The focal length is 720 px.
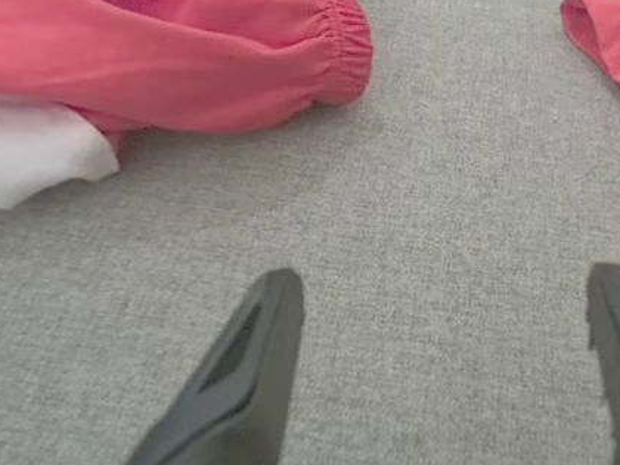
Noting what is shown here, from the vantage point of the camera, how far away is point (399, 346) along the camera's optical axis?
0.574 ft

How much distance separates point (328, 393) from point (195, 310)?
1.56 inches

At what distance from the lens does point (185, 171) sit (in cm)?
21.6

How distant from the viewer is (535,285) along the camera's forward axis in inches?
7.28

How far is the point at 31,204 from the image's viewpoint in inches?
8.27

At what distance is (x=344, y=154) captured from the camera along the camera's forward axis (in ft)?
0.725

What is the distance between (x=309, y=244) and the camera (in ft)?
0.647

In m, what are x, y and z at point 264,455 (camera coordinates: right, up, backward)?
(-0.005, -0.026, -0.085)

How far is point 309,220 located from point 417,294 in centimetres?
3.8

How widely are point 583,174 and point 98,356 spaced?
14.5 cm

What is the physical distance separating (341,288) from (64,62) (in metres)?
0.088

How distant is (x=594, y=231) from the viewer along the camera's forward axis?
0.197m

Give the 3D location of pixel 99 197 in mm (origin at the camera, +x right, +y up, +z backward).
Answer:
(-56, 10, -211)

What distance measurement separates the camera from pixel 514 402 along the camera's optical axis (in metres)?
0.164

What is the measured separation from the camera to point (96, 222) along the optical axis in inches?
8.05

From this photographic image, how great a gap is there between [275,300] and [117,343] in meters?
0.093

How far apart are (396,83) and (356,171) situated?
4.9 cm

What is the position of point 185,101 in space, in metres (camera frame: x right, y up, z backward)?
(-0.032, 0.035, -0.200)
